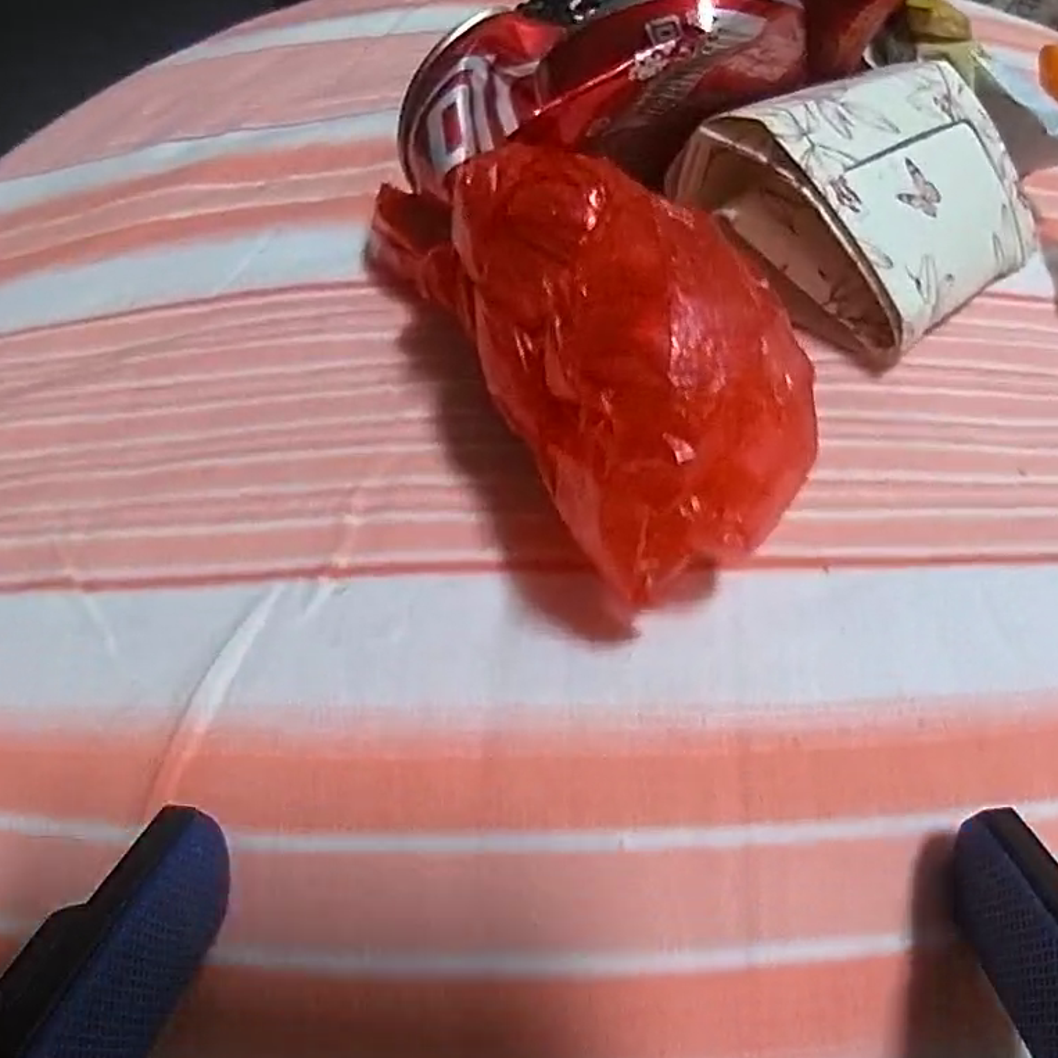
required jaw opening for the red plastic bag at (645,359) = 4.7 cm
d(the crushed red can at (621,85), the red plastic bag at (645,359)) = 7.5 cm
